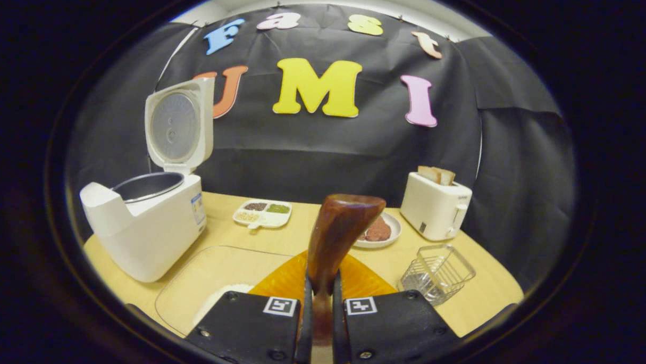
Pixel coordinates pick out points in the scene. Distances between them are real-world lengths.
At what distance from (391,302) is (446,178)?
0.50 metres

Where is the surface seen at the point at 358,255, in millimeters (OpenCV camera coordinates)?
(78, 180, 334)

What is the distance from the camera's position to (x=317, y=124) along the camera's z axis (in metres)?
0.65

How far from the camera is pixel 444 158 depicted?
70.8cm

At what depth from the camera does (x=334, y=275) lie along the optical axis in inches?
3.53

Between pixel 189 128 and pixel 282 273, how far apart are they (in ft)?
1.21

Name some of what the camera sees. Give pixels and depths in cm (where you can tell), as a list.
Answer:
- wire chopstick holder (438, 272)
- clear glass dish (210, 280)
- wooden spoon (338, 240): 7.6 cm
- rice cooker (147, 224)
- wooden table (487, 294)
- white toaster (435, 206): 36.1 cm

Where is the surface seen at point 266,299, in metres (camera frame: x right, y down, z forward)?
(-0.027, 0.063, 0.060)

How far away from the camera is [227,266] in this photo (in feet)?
0.81

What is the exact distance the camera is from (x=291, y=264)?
112 millimetres

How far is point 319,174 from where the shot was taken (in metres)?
0.70

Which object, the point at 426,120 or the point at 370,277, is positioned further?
the point at 426,120

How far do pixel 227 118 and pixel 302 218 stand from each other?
0.57 m

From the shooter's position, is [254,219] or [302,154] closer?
[254,219]

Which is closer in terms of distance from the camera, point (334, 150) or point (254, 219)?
point (254, 219)

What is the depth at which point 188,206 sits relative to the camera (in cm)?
25.1

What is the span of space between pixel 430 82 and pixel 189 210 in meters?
1.08

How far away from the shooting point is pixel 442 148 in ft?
2.28
